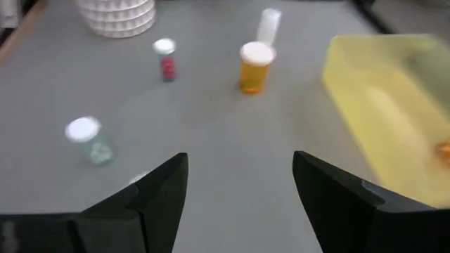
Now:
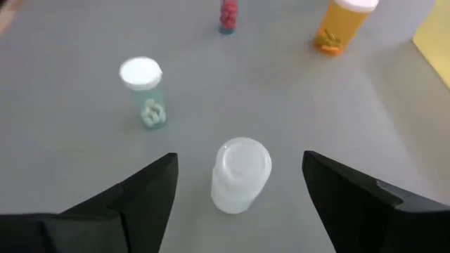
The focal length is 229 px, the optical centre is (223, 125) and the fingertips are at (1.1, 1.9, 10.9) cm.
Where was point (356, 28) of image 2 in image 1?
[264, 75]
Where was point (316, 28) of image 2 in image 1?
[238, 75]
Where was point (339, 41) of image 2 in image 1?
[257, 83]
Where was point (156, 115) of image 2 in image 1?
[102, 155]
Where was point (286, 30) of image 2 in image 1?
[218, 76]
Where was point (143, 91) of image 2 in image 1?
[85, 141]
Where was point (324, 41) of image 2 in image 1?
[244, 85]
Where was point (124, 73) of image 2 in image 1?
[68, 131]
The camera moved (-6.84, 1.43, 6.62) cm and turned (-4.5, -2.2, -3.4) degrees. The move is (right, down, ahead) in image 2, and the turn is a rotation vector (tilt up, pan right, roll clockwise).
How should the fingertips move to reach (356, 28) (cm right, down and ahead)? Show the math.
Same point in image 1: (264, 75)
Lens distortion: small
Corrected for the turn = (264, 75) rotated by (4.5, 2.2, 3.4) degrees = (278, 58)
Disparity in x = 278 - 356 = -78 px
Pixels from centre = 278 - 223 = 55 px
Depth = (focal length * move right - pixels from centre * move ahead) / disparity = (229 * (-6.84) - 55 * 6.62) / (-78) = (-1566.36 - 364.1) / (-78) = -1930.46 / (-78) = 24.7 cm
Right of the camera ≈ 14.5 cm
Down from the camera ≈ -10.6 cm
Offset = (right, down, depth) - fingertips = (14.5, -10.6, 24.7) - (1.1, 1.9, 10.9) = (13.4, -12.5, 13.8) cm
Would closing now pinch that exact spot? no
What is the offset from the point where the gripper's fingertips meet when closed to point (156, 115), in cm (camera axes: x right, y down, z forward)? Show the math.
Same point in image 1: (102, 155)
Lens distortion: small
Corrected for the turn = (102, 155) rotated by (4.5, 2.2, 3.4) degrees = (113, 130)
Disparity in x = 113 - 156 = -43 px
Pixels from centre = 113 - 223 = -110 px
Depth = (focal length * move right - pixels from centre * move ahead) / disparity = (229 * (-6.84) - (-110) * 6.62) / (-43) = (-1566.36 - (-728.2)) / (-43) = -838.16 / (-43) = 19.5 cm
Right of the camera = (x - centre x) * depth / focal length = (156 - 223) * 19.5 / 229 = -5.7 cm
Down from the camera = (y - centre y) * depth / focal length = (115 - 125) * 19.5 / 229 = -0.9 cm
Offset = (right, down, depth) - fingertips = (-5.7, -0.9, 19.5) - (1.1, 1.9, 10.9) = (-6.8, -2.8, 8.6) cm
Would closing now pinch that exact spot? no
